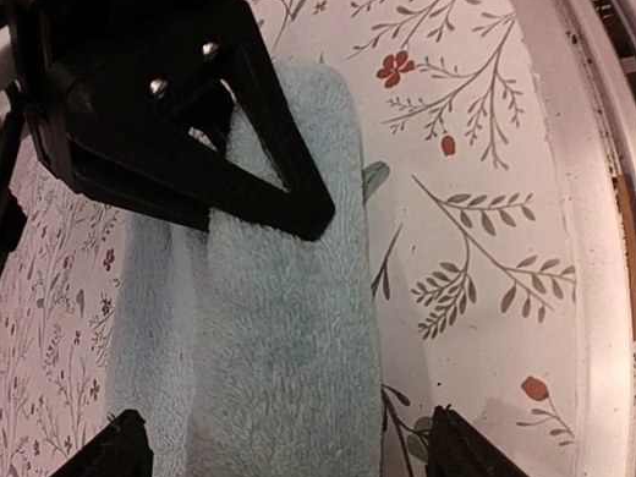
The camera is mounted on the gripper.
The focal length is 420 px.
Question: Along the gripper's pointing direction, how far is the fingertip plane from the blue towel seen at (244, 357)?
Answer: Still 1.7 centimeters.

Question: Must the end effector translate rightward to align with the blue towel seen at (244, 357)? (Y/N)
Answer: N

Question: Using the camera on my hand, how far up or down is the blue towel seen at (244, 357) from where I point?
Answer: A correction of 1.1 centimeters up.

